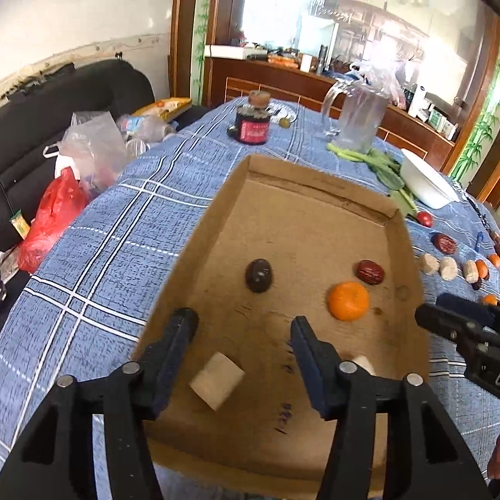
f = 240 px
To keep the part of the white bowl at x=423, y=181 in the shot while discarding one half, right or left, which half goes?

left

To reach the white bowl at x=423, y=181 from the image centre, should the gripper move away from or towards the image's right edge?

towards

